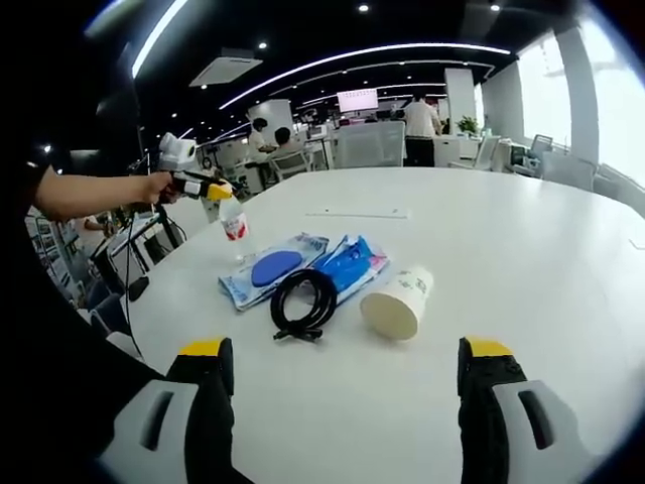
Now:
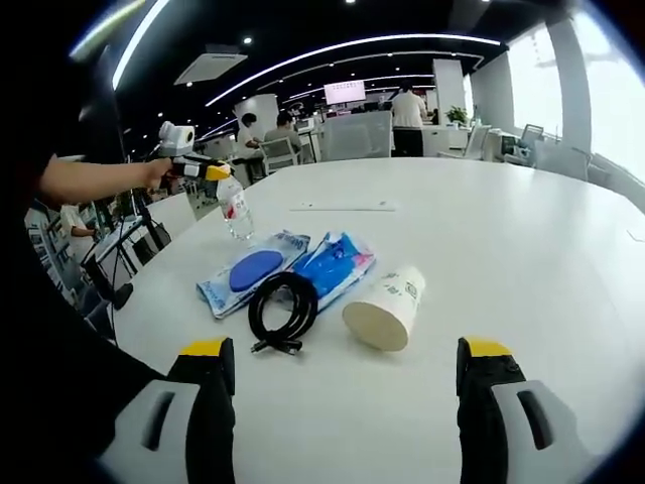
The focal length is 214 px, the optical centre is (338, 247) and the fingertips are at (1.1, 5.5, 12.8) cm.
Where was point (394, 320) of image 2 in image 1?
[407, 310]
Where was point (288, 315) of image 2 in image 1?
[309, 307]
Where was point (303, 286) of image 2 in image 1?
[324, 282]
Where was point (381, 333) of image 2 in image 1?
[395, 322]
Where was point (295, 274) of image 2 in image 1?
[316, 271]
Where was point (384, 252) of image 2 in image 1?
[396, 255]
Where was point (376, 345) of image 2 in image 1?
[389, 334]
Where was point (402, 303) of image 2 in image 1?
[414, 295]
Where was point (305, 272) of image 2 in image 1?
[325, 270]
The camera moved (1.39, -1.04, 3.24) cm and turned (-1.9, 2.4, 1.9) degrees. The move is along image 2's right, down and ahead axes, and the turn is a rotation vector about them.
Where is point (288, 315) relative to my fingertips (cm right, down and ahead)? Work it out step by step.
In image 1: (309, 307)
Lens distortion: too large to triangulate
Depth by eye ~ 28.3 cm
Right of the camera ~ -6.9 cm
Down from the camera ~ 9.5 cm
From the fingertips = (right, down, depth) - fingertips = (-6.9, 9.5, 28.3) - (1.1, 5.5, 12.8) = (-8.0, 4.0, 15.5) cm
Between the fingers? no
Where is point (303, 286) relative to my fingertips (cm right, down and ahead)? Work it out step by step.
In image 1: (324, 282)
Lens distortion: small
With the camera's turn undone = (324, 282) rotated by (1.9, -2.4, -1.9) degrees = (316, 275)
Parallax in x = 316 - 303 = 13 px
Pixels from centre = 316 - 338 = -22 px
Depth = (focal length * move right - pixels from centre * move ahead) / parallax = (214 * 1.39 - (-22) * 3.24) / 13 = (297.46 - (-71.28)) / 13 = 368.74 / 13 = 28.4 cm
Right of the camera ~ -4.6 cm
Down from the camera ~ 5.4 cm
From the fingertips = (right, down, depth) - fingertips = (-4.6, 5.4, 28.4) - (1.1, 5.5, 12.8) = (-5.7, -0.1, 15.6) cm
Between the fingers? no
